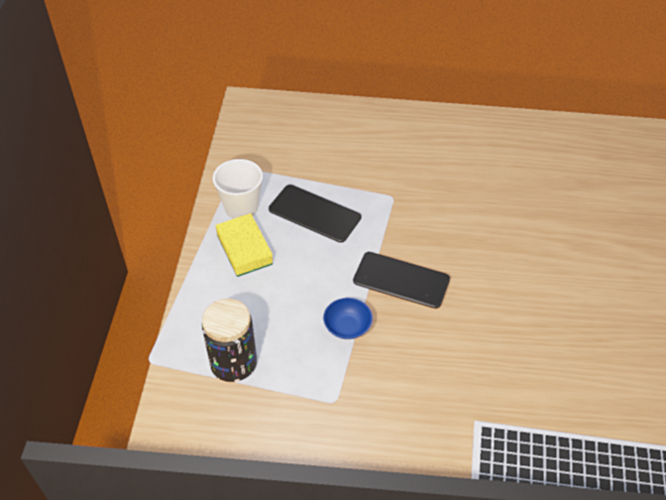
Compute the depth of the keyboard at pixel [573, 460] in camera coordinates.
Approx. 119.3 centimeters.
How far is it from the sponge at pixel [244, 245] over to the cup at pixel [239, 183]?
Approx. 14.6 centimeters.
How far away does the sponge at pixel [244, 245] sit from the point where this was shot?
Approx. 142.3 centimeters.
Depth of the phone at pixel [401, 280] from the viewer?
Approx. 140.5 centimeters.
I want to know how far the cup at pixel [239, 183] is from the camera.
Approx. 151.3 centimeters.
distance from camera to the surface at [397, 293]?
Approx. 138.8 centimeters.
